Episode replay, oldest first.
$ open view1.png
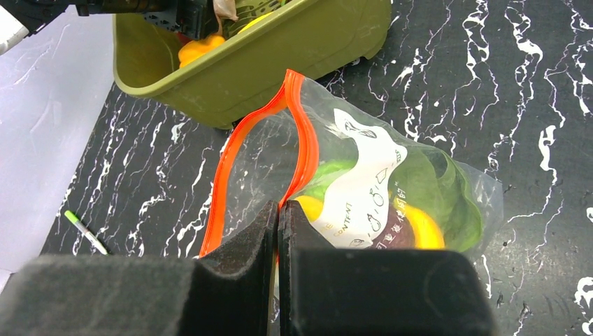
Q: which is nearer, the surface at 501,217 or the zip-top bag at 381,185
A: zip-top bag at 381,185
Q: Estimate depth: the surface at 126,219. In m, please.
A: 0.551
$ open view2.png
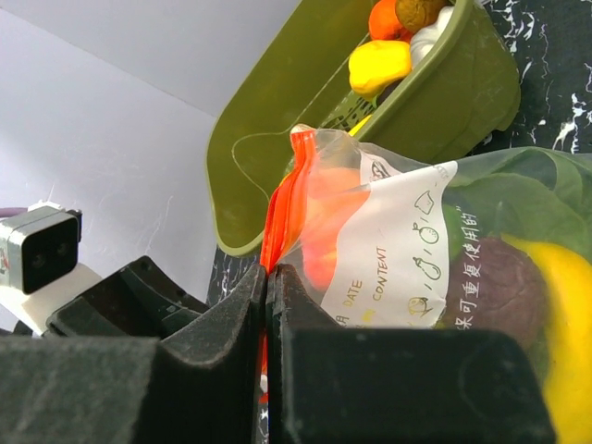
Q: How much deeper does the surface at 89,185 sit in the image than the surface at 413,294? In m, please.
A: 0.562
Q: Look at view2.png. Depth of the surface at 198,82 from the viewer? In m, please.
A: 0.807
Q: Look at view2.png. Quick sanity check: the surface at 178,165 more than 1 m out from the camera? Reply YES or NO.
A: NO
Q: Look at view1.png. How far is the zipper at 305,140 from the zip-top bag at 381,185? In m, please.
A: 0.052
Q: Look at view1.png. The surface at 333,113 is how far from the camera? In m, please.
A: 0.195
